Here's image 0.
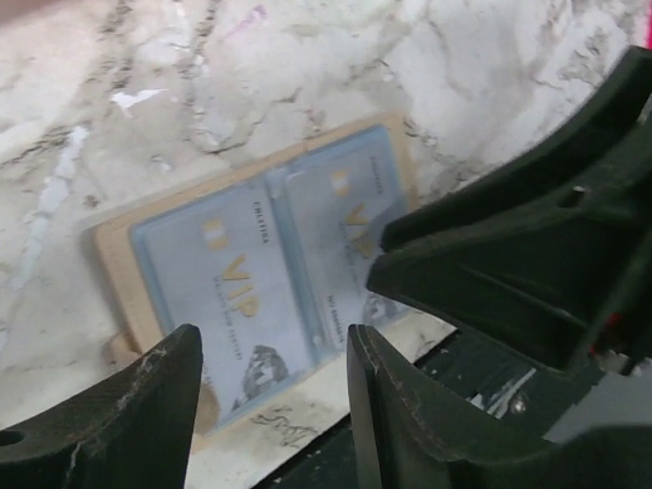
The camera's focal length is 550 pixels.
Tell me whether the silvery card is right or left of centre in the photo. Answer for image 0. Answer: Left.
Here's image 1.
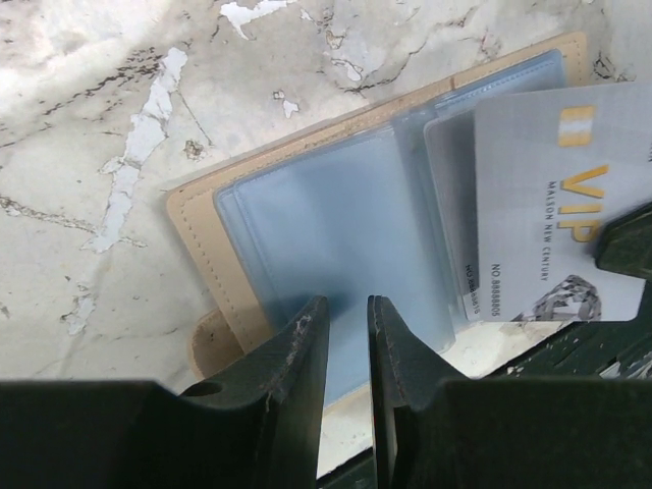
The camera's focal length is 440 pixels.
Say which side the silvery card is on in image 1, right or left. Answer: Right.
